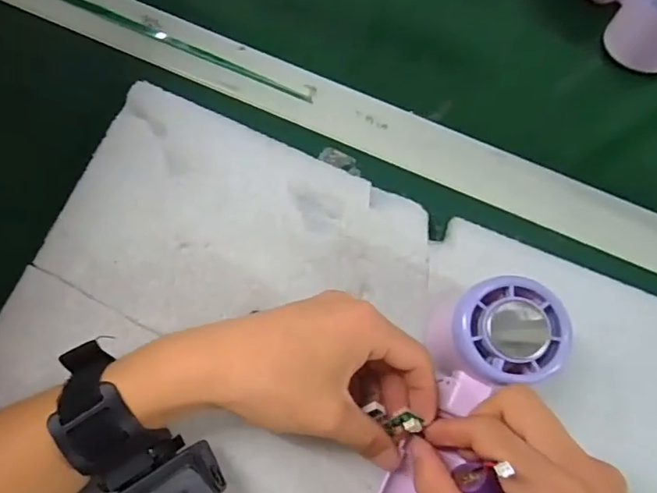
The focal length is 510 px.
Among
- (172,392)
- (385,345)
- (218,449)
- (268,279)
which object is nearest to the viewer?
(172,392)

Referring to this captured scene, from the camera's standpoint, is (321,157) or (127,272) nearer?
(127,272)

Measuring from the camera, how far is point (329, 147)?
36.1 centimetres

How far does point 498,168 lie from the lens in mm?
386

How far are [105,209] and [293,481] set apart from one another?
0.651 ft

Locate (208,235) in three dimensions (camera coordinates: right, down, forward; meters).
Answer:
(-0.076, -0.006, 0.310)

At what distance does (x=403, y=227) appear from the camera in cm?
34.0

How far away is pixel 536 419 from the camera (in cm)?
25.2

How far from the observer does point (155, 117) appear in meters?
0.33

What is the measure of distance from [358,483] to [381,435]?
0.05 m

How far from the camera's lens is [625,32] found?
418 millimetres

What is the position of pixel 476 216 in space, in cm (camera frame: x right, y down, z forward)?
(9.2, -1.8, 36.1)

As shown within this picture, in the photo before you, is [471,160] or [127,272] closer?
[127,272]

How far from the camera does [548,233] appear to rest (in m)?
0.36

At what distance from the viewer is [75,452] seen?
0.669 ft

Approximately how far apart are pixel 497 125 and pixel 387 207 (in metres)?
0.27

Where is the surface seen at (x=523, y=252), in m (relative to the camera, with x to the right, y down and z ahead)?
(0.118, 0.006, 0.348)

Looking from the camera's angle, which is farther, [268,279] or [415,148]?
[415,148]

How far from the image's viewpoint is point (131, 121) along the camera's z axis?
32.2 centimetres

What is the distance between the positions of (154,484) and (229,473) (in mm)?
56

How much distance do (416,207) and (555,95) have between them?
0.731 feet

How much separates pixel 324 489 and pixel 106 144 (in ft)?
0.82

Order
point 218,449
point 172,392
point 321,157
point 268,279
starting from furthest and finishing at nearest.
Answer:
point 321,157 → point 268,279 → point 218,449 → point 172,392
